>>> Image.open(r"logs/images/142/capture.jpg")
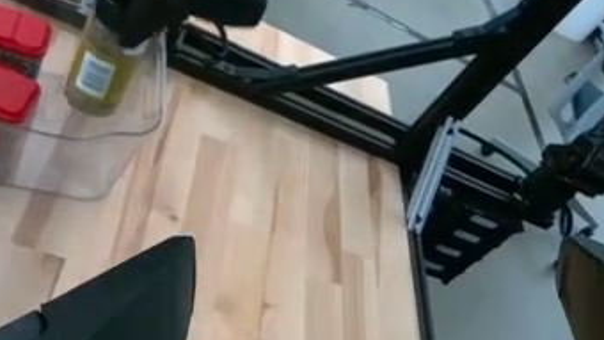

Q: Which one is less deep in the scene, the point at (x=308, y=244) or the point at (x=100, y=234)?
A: The point at (x=100, y=234)
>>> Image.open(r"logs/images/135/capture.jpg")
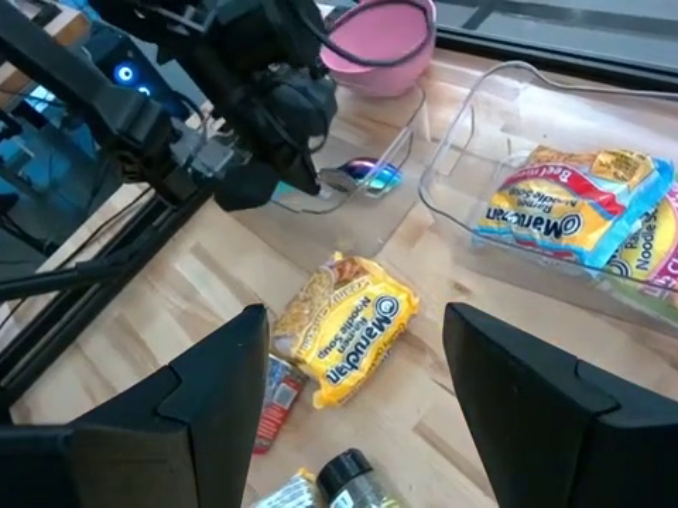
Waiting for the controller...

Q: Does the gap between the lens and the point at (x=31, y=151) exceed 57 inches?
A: Yes
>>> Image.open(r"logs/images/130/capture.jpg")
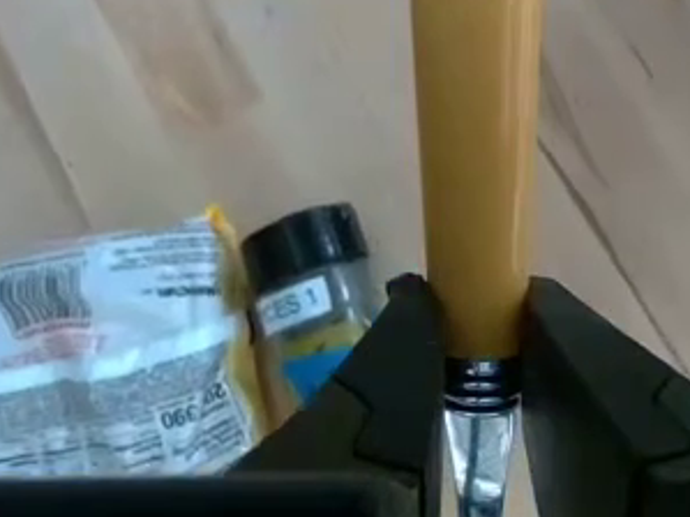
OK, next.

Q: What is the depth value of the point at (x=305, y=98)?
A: 12.3 inches
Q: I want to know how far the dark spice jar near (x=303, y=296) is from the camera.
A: 10.1 inches
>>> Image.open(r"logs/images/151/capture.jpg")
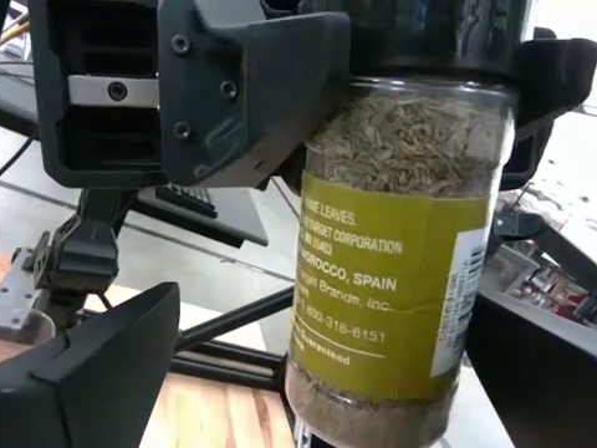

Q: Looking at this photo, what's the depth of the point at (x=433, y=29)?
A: 2.7 inches
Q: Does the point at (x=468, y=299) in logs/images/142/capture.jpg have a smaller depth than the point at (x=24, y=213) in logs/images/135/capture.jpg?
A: Yes
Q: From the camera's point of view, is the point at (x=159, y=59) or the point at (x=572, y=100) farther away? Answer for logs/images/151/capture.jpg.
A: The point at (x=159, y=59)
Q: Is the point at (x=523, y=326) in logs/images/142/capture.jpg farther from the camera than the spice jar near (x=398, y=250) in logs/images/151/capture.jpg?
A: Yes
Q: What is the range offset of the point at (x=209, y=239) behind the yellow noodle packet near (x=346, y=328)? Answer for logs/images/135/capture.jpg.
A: 7.3 inches
